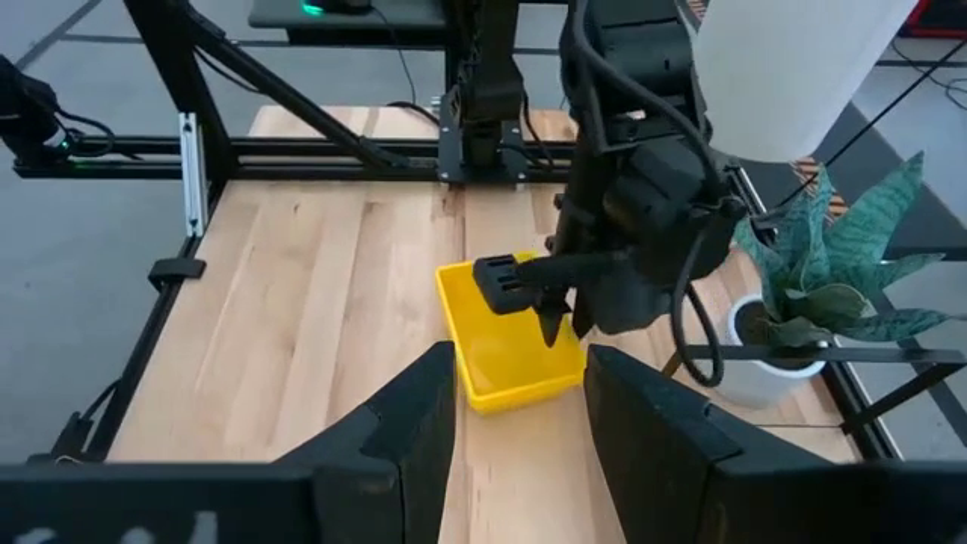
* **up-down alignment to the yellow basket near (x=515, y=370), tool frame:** Down 22.4cm.
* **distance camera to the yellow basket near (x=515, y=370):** 52.3cm.
